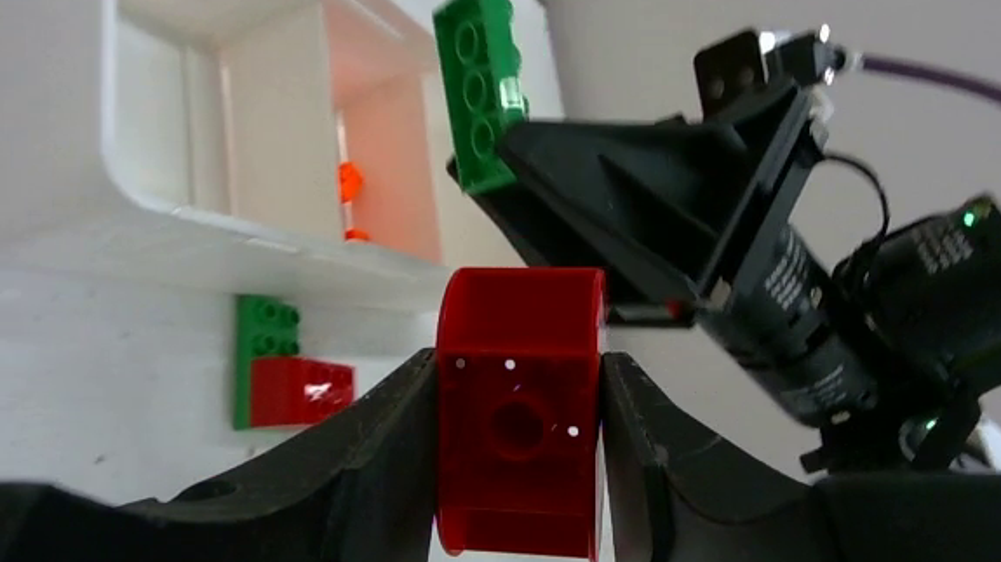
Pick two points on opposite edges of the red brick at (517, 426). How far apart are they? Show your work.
Physical size ~ 5.6 cm
Endpoints: (515, 552), (520, 269)
Size in the image = sqrt((520 - 515)**2 + (552 - 269)**2) = 283 px
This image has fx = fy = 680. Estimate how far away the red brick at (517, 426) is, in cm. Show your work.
Depth = focal length * physical size / size in the image = 680 * 5.6 / 283 = 13.5 cm
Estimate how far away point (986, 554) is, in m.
0.031
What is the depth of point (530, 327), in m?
0.132
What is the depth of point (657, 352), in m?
0.860
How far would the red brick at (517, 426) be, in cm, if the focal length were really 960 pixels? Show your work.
Depth = focal length * physical size / size in the image = 960 * 5.6 / 283 = 19.0 cm
